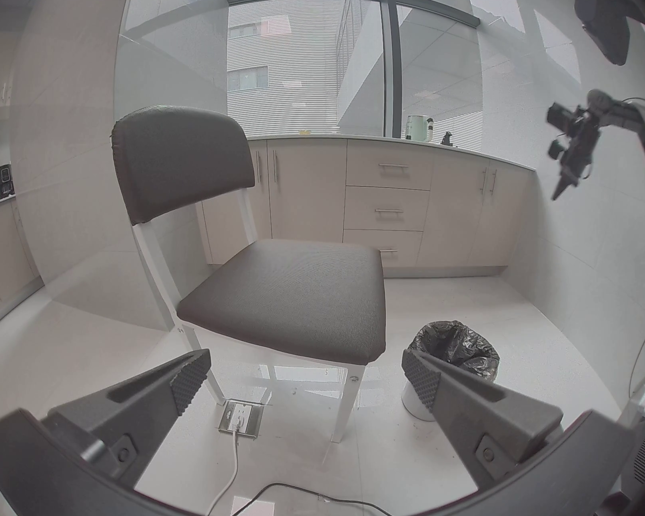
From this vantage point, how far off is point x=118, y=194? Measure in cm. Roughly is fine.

Point x=118, y=194 sits about 47 cm away.

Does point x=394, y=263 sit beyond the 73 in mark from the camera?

No

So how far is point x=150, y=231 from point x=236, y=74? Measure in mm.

roughly 1513 mm

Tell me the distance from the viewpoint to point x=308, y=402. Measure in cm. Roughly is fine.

58 cm from the camera.

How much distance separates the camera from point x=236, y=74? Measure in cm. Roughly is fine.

106 cm or so.

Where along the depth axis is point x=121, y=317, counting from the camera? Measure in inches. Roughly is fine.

The camera is 28 in from point x=121, y=317.

